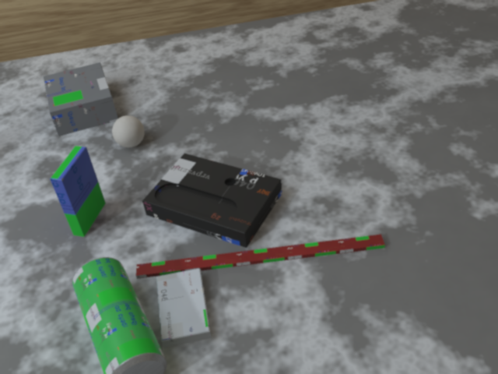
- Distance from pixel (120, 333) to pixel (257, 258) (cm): 17.4
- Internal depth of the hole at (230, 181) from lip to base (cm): 0.6
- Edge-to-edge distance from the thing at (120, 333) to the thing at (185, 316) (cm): 0.8
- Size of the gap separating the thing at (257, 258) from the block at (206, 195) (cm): 0.8
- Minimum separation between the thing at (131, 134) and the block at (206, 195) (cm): 7.8
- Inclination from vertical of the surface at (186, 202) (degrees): 90
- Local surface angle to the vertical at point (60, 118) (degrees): 0
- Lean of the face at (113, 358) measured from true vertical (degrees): 60
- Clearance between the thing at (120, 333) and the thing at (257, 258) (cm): 1.5
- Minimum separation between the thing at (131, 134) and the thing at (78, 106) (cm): 4.3
